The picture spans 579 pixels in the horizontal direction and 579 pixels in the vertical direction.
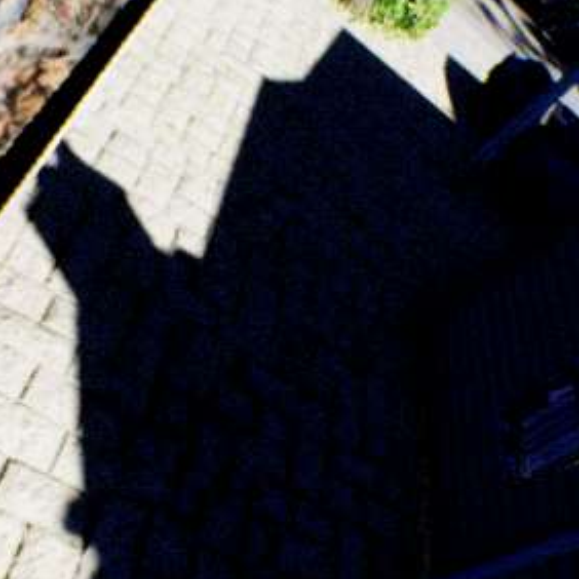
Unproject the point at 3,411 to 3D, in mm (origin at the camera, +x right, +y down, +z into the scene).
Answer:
(-1963, 849, 4309)

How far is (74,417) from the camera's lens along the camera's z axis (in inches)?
182

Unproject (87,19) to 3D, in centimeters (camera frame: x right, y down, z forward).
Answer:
(-48, -63, 161)

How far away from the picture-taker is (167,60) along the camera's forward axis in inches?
330

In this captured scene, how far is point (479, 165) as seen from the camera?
1170cm

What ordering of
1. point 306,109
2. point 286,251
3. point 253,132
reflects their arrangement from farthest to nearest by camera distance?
1. point 306,109
2. point 253,132
3. point 286,251

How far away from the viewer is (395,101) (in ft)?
41.2

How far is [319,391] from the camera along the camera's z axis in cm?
648

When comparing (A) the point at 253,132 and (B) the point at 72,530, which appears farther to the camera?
(A) the point at 253,132

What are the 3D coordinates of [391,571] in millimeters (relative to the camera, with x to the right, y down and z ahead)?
(888, 2524, 5643)

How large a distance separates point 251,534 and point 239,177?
4317 mm

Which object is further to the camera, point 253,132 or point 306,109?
point 306,109

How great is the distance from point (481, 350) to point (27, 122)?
6.55 metres

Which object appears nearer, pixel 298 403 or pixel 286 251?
pixel 298 403

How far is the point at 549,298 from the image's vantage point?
6795mm

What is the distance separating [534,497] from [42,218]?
15.7 ft

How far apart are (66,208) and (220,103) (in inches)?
132

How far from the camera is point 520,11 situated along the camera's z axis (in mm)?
26585

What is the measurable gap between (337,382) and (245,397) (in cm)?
129

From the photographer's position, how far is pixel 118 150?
674 centimetres

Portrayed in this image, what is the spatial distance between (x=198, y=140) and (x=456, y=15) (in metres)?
14.1

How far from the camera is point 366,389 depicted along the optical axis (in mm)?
6978

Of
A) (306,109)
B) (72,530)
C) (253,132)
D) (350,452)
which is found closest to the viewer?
(72,530)
